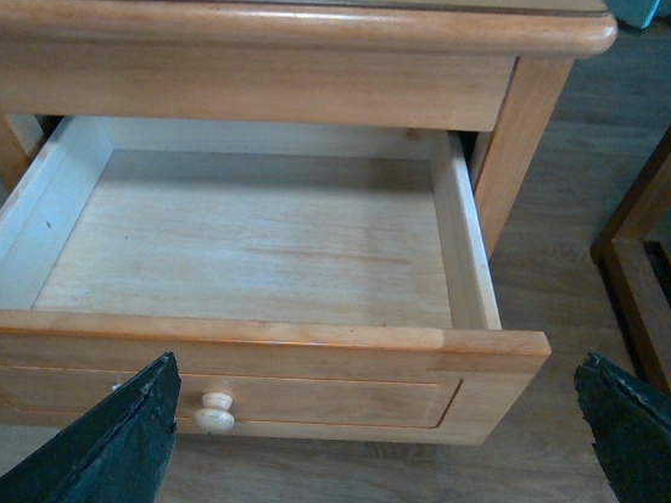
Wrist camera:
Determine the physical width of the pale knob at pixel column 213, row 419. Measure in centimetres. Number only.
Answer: 1.9
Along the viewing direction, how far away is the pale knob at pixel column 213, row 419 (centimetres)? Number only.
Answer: 28.1
